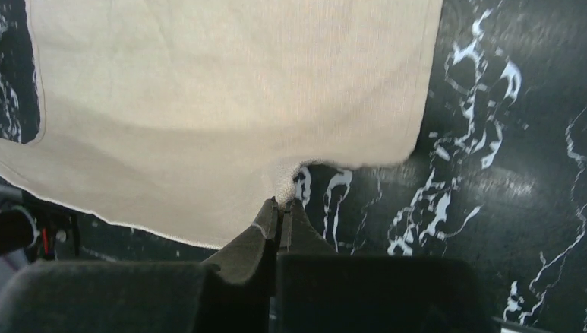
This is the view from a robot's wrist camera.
**For my depth test, please say which of the spot at (149, 142) and the spot at (356, 54) is the farther object.
(A) the spot at (356, 54)
(B) the spot at (149, 142)**
(B) the spot at (149, 142)

**What distance is there between the spot at (545, 121) and the spot at (386, 231)?
(A) 5.8 in
(B) 3.5 in**
(A) 5.8 in

**Estimate depth: the spot at (586, 287).
(A) 5.5 in
(B) 9.5 in**
(B) 9.5 in

**Which has the larger distance to the camera, the spot at (545, 121) or the spot at (386, 231)?
(A) the spot at (386, 231)
(B) the spot at (545, 121)**
(A) the spot at (386, 231)

**Does the gap between the lens and the spot at (209, 17) exceed 5.8 in?
(A) Yes
(B) No**
(A) Yes

**If you stretched a string from the spot at (356, 54) straight to the spot at (586, 287), how long would it be?
(A) 9.9 in
(B) 3.4 in
(C) 5.8 in**
(A) 9.9 in

**If I'm looking through this camera, how far away is the spot at (296, 147)?
(A) 12.2 in
(B) 5.8 in
(C) 25.8 in**
(A) 12.2 in

**How far apart, point to point, are the spot at (209, 17) and the spot at (296, 147)?
(A) 3.8 in
(B) 5.9 in
(C) 13.8 in
(D) 9.0 in**
(B) 5.9 in

